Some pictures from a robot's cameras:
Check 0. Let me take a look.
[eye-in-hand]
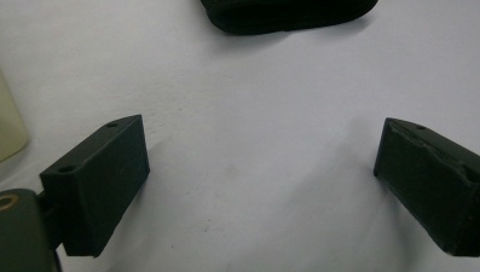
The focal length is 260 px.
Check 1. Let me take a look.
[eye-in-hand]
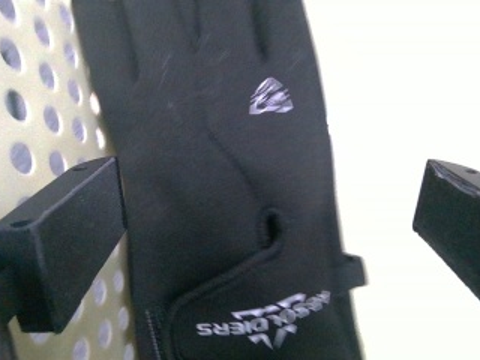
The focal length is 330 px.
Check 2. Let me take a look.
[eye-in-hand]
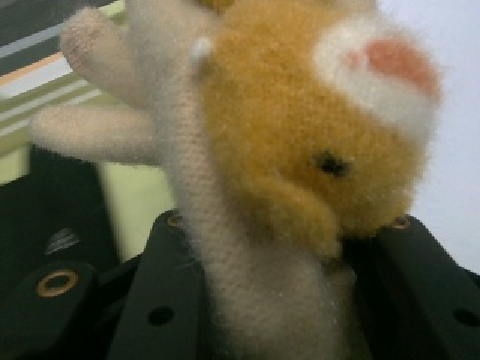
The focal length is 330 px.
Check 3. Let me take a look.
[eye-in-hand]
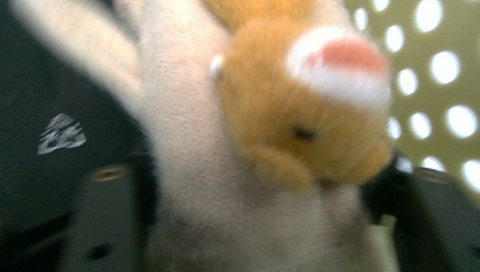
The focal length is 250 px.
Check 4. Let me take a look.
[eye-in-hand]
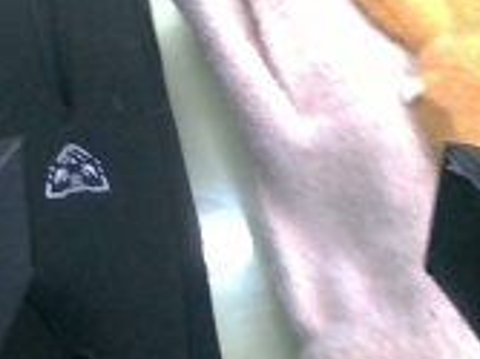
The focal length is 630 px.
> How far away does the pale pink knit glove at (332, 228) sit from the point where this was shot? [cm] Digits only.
15
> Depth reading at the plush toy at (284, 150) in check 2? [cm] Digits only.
6
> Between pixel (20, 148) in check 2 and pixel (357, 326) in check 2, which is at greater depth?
pixel (20, 148) in check 2
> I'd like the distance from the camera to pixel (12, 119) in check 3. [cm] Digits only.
9
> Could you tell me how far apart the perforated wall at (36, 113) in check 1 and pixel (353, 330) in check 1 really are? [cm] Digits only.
14
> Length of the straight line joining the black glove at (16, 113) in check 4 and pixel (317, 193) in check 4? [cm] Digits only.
8
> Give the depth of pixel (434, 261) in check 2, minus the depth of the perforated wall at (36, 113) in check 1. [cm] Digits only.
-4
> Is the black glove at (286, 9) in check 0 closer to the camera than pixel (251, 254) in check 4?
yes
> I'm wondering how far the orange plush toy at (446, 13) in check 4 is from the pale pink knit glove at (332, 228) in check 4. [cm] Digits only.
6
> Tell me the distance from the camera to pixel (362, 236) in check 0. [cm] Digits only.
9
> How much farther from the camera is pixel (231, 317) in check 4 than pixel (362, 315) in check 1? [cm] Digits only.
2
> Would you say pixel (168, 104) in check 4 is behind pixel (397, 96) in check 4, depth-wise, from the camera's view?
yes
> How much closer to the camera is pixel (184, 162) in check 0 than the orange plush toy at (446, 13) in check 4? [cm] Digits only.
5
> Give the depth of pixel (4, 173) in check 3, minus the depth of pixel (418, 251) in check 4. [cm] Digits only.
-4
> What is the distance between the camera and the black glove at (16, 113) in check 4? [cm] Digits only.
15
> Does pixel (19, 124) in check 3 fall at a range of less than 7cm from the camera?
no
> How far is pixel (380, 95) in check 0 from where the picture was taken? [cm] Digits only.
12
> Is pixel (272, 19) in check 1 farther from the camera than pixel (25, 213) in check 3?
yes
